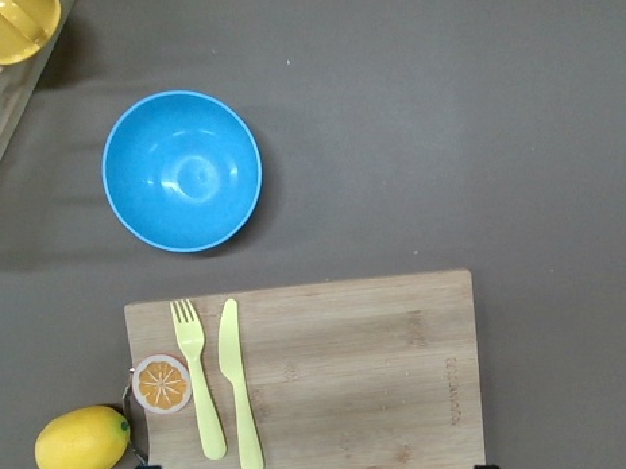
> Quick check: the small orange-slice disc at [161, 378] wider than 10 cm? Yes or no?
no
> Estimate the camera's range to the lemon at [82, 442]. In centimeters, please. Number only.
46.1
